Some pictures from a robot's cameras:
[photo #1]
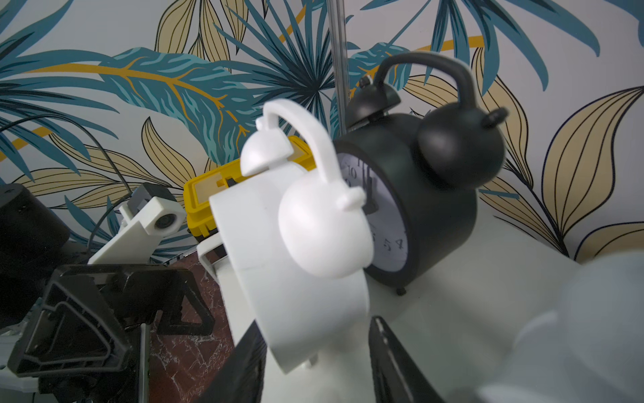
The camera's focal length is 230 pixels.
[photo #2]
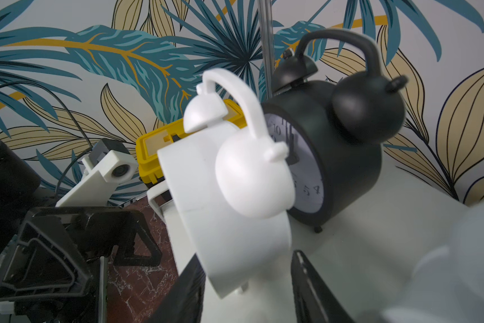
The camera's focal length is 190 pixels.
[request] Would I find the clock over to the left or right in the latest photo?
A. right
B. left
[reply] A. right
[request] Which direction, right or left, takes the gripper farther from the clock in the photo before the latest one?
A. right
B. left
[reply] B. left
